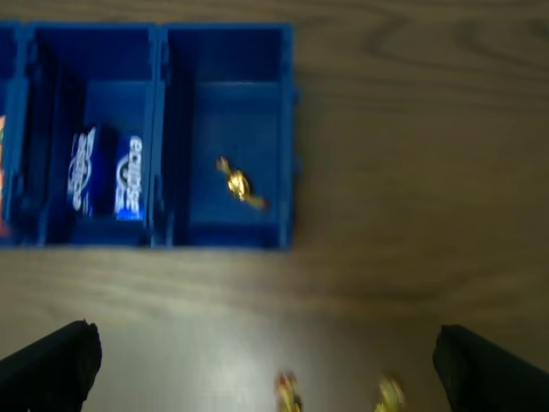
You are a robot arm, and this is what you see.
Input: Estimate the camera's range to point <375, 68>. Answer in millimetres. Digits only.
Output: 358
Input: Check whether the distance from the camera to point <291, 313> is below 600 millimeters. Write 1 for yes and 0 for no.
Output: 1
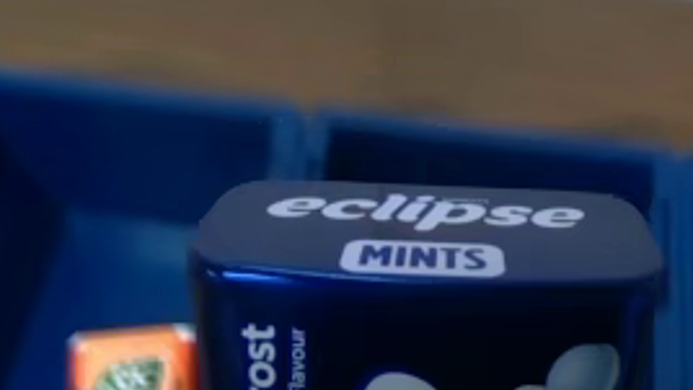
Input: Estimate the camera's range to point <130, 138>. Answer in millimetres. Digits only.
Output: 250
Input: Check whether the distance from the camera to point <533, 143> is below 100 millimeters. Write 1 for yes and 0 for no.
Output: 0
